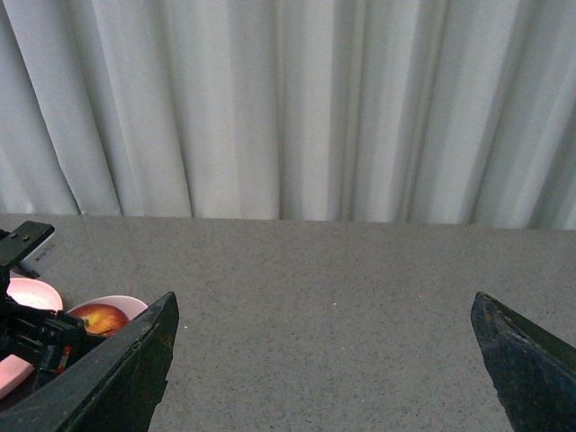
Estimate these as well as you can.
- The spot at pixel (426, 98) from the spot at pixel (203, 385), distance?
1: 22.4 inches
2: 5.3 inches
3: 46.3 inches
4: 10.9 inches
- 1
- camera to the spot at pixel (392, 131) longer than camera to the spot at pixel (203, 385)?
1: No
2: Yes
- 2
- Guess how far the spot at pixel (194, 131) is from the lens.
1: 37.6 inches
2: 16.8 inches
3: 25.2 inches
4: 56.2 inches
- 3
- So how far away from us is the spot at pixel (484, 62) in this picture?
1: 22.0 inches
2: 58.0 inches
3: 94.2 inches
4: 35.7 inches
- 1
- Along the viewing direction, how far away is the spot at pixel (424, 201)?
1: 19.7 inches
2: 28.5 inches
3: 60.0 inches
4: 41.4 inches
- 2
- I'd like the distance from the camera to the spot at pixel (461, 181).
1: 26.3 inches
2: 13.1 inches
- 1
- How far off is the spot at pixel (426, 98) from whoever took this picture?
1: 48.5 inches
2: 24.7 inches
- 2
